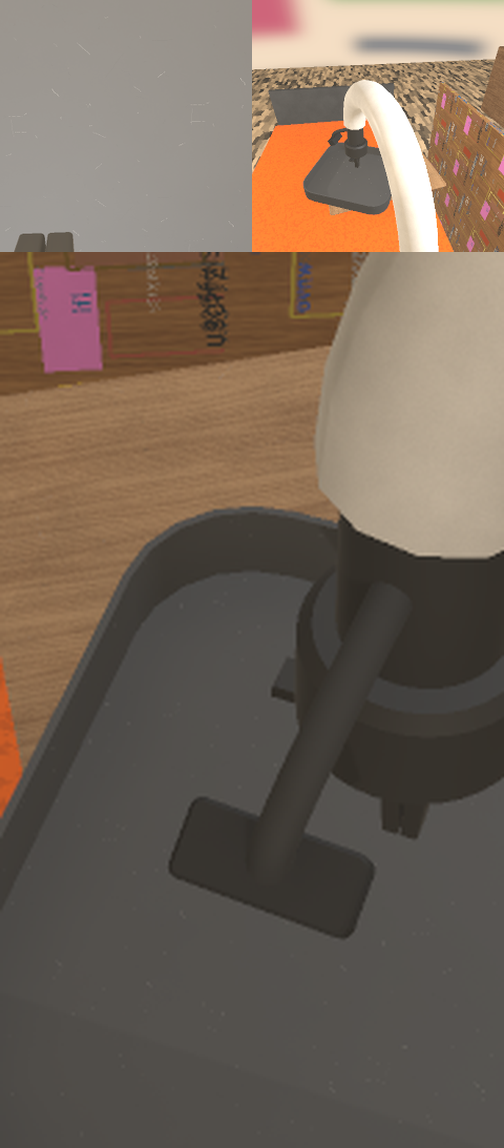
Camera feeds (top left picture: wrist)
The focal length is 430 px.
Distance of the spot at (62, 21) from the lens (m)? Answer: 0.136 metres
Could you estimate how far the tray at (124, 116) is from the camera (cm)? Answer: 15.3 centimetres
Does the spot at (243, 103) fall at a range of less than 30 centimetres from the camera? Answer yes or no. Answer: yes
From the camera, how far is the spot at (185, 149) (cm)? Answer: 16.1 centimetres
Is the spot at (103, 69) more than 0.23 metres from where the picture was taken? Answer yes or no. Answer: no
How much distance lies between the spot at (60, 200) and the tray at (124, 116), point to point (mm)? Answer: 46 millimetres
